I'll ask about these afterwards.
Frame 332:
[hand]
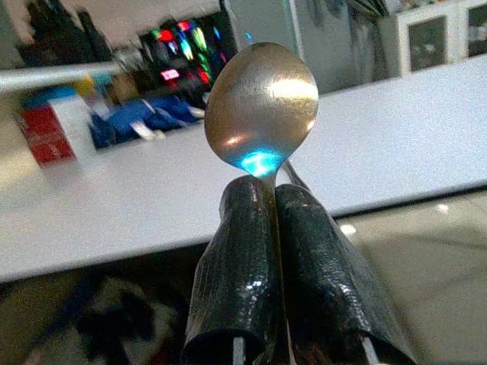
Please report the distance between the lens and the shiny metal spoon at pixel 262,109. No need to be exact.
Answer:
Approx. 4 in
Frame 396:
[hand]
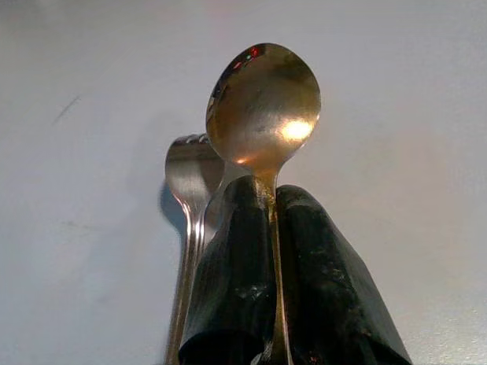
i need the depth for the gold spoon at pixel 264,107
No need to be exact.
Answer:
Approx. 4 in
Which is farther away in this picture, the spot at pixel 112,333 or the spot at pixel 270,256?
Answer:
The spot at pixel 112,333
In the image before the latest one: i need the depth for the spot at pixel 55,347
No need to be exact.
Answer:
Approx. 33 in
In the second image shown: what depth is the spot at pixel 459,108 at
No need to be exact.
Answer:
Approx. 6 in
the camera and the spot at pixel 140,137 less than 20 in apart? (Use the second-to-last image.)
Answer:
No
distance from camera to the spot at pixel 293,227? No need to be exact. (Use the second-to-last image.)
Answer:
Approx. 3 in
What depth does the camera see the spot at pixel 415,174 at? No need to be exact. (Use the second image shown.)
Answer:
Approx. 5 in
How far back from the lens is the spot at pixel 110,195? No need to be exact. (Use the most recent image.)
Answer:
Approx. 6 in
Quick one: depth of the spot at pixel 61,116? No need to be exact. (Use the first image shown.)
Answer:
Approx. 42 in
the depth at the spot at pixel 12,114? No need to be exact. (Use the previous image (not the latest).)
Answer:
Approx. 40 in
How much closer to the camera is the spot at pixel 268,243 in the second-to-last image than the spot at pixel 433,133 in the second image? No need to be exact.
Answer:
3 in
